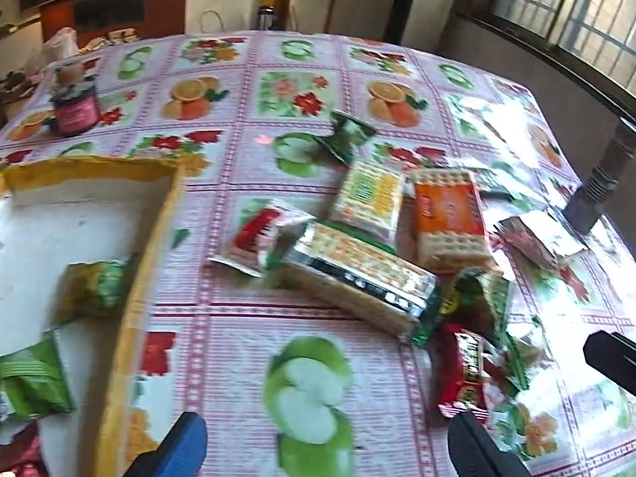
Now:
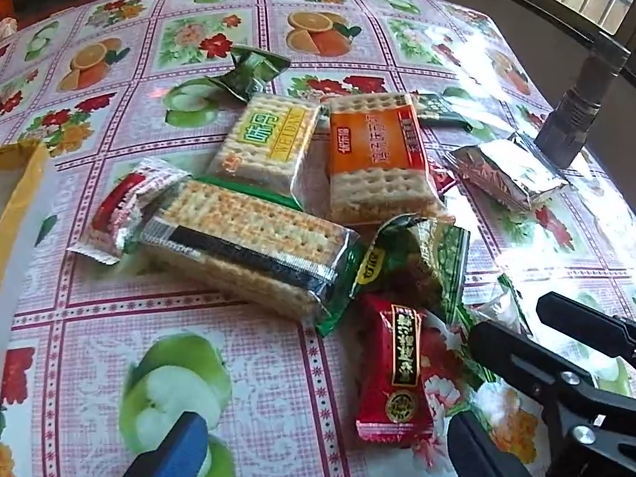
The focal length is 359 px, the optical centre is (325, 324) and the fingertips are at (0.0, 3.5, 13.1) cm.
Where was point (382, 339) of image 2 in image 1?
[456, 352]
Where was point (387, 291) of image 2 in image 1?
[458, 320]
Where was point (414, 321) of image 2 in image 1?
[477, 341]
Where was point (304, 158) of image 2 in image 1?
[398, 217]
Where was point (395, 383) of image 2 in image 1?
[465, 381]
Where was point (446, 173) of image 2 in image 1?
[495, 237]
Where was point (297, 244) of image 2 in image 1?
[400, 281]
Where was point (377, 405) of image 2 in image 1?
[452, 397]
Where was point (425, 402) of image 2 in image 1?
[483, 398]
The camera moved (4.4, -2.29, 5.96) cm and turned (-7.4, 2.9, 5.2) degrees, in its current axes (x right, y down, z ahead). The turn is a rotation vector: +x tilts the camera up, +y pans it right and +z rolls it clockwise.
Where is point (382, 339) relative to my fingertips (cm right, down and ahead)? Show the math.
Match in image 1: (456, 352)
Lens distortion: too large to triangulate
Depth ~ 14.1 cm
Right of the camera = (x - centre x) * depth / focal length = (382 - 325) * 14.1 / 359 = 2.2 cm
Down from the camera = (y - centre y) * depth / focal length = (339 - 324) * 14.1 / 359 = 0.6 cm
From the fingertips = (right, down, depth) - fingertips = (2.2, 0.6, 14.1) - (0.0, 3.5, 13.1) = (2.2, -2.9, 1.0) cm
Between the fingers? no
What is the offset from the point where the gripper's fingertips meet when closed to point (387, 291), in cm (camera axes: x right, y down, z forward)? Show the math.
Match in image 1: (458, 320)
Lens distortion: too large to triangulate
Depth ~ 15.6 cm
Right of the camera = (x - centre x) * depth / focal length = (387 - 325) * 15.6 / 359 = 2.7 cm
Down from the camera = (y - centre y) * depth / focal length = (291 - 324) * 15.6 / 359 = -1.4 cm
From the fingertips = (right, down, depth) - fingertips = (2.7, -1.4, 15.6) - (0.0, 3.5, 13.1) = (2.7, -4.9, 2.5) cm
Between the fingers? no
